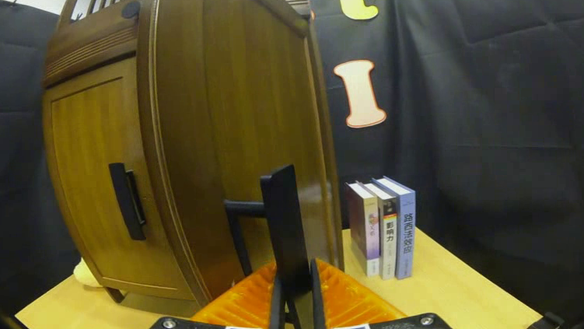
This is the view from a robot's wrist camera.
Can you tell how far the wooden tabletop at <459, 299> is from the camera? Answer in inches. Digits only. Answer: 14.0
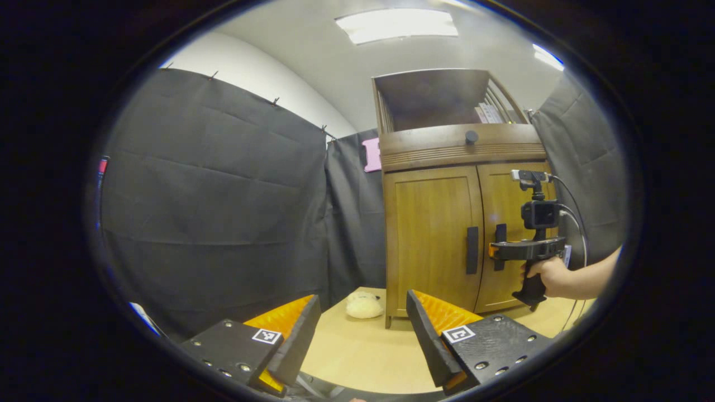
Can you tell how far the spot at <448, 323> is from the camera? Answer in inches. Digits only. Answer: 2.7
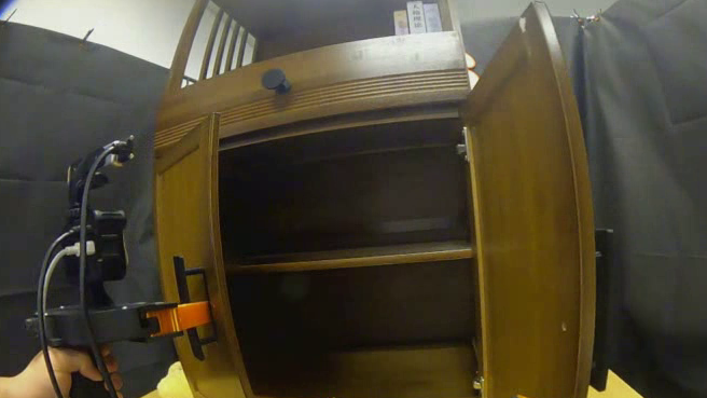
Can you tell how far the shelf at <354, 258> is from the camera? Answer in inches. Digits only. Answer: 18.7
